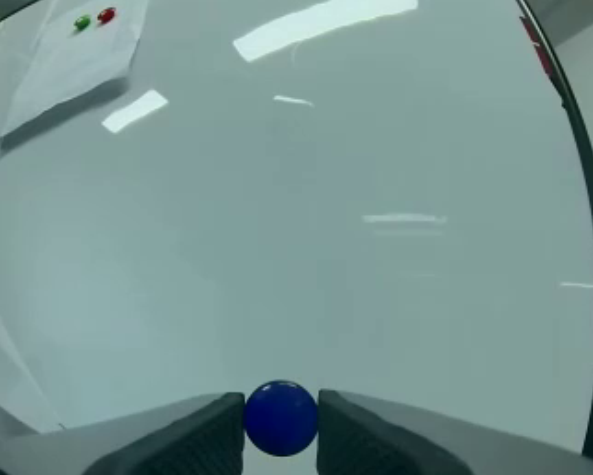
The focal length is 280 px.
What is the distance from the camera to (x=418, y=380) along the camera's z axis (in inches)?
5.65

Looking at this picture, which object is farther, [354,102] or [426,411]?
[354,102]

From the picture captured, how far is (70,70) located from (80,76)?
3.4 cm

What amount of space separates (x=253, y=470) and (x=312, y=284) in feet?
0.385

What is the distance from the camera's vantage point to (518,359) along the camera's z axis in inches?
5.58

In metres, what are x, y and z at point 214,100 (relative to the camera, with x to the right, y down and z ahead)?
(-0.067, -0.115, 0.215)

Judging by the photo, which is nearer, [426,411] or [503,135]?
[426,411]

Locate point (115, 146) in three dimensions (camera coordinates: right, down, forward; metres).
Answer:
(-0.155, -0.081, 0.209)

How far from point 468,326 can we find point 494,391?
45 mm

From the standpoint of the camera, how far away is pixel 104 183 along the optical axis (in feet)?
0.650

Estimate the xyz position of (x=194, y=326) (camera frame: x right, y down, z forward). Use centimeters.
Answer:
(-6.3, 5.4, 15.9)

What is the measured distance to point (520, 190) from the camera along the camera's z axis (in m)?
0.176

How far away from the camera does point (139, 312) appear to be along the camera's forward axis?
0.163 m

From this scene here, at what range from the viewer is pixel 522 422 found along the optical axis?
12.9 cm

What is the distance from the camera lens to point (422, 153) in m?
0.188

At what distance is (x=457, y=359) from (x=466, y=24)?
1.089ft

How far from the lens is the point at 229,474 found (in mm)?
85

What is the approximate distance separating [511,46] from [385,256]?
289mm

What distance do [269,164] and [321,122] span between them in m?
0.052

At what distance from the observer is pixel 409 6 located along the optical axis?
24.9 cm
